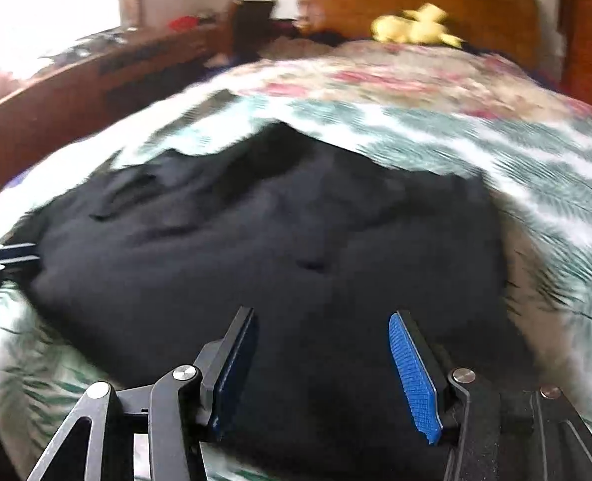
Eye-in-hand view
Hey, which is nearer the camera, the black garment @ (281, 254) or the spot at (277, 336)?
The spot at (277, 336)
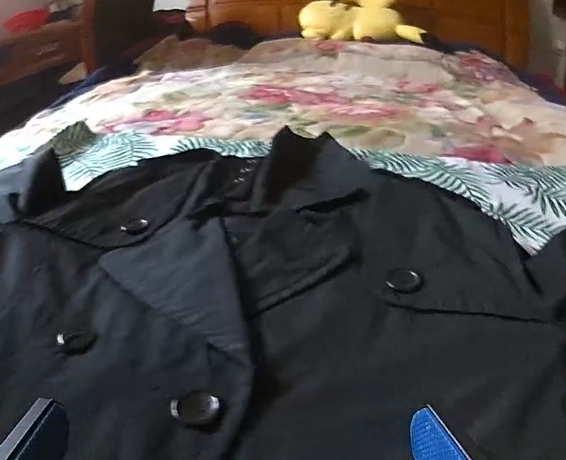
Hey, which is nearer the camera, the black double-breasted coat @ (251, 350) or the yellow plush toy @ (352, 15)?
The black double-breasted coat
